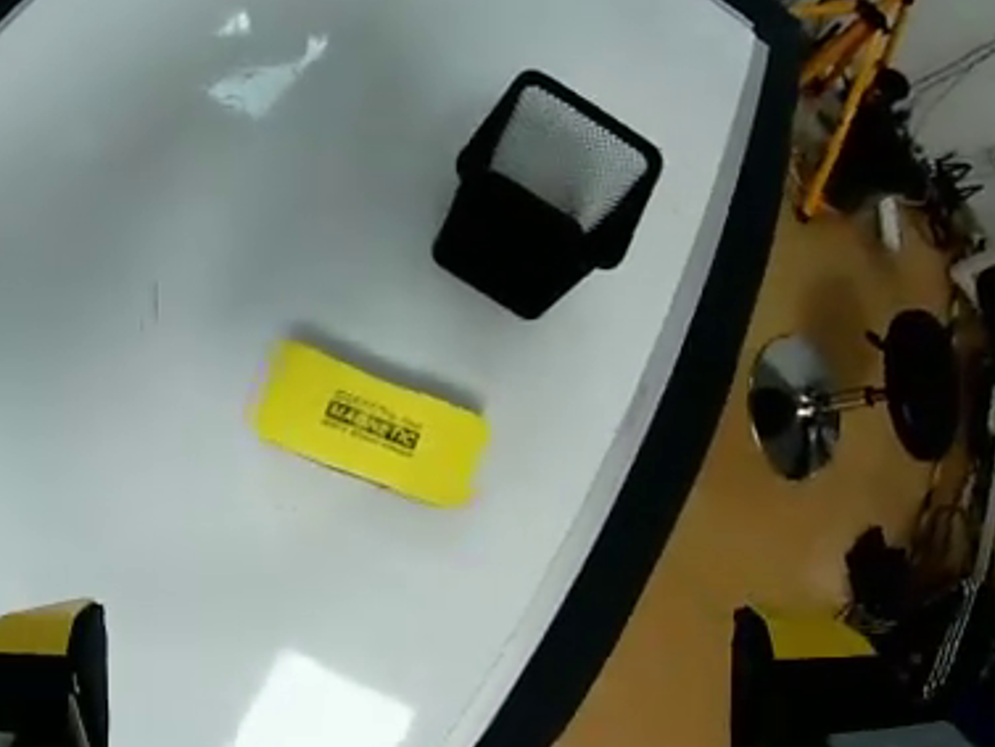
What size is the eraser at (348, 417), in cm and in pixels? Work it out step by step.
Actual size ≈ 11.1 cm
Edges: (262, 384), (478, 468)
Size in pixels = √((478 - 262)² + (468 - 384)²) = 232 px
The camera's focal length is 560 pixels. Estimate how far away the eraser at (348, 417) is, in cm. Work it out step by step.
Depth = focal length · actual size / size in pixels = 560 · 11.1 / 232 = 26.8 cm
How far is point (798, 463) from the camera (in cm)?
118.2
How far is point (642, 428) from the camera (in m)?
0.309
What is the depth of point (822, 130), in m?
1.476
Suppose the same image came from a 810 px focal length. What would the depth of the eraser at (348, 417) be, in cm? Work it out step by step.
Depth = focal length · actual size / size in pixels = 810 · 11.1 / 232 = 38.8 cm
